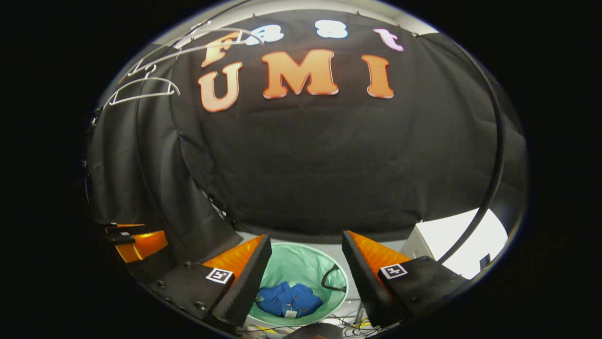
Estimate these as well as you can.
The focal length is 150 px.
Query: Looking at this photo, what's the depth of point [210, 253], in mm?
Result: ~926 mm
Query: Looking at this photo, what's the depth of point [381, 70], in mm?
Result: ~564 mm
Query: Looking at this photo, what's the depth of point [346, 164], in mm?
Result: ~841 mm
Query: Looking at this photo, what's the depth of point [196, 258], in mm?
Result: ~840 mm
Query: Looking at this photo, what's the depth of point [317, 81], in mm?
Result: ~635 mm
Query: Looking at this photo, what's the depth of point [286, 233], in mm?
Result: ~1261 mm
